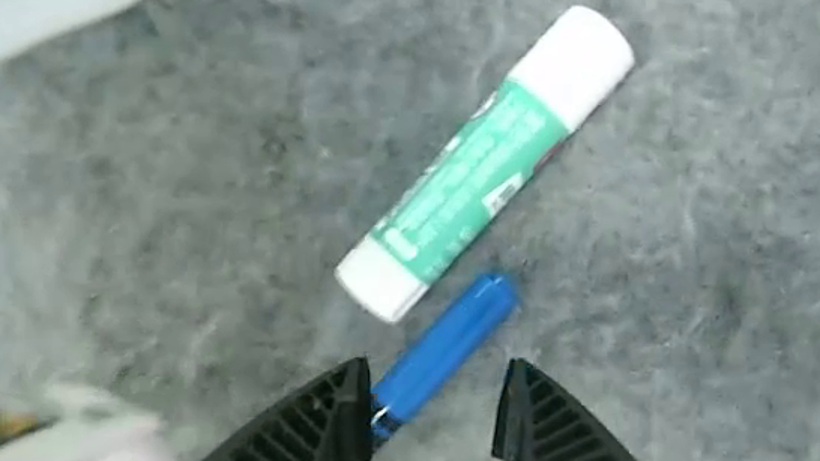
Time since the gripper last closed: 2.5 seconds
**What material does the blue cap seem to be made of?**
Smooth, shiny plastic

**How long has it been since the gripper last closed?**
It has been 2.5 seconds since the gripper last closed.

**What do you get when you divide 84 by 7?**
Dividing 84 by 7 gives 12.

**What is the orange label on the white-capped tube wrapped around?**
The label on the white-capped tube is green, not orange, and it wraps around the tube's middle.

**Can I get the width of the glue stick at [488, 168], in cm? Answer in a sentence.**
The glue stick at [488, 168] has a width of 1.9 centimeters.

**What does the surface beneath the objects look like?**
It is a mottled grey surface, a bit like stone or concrete.

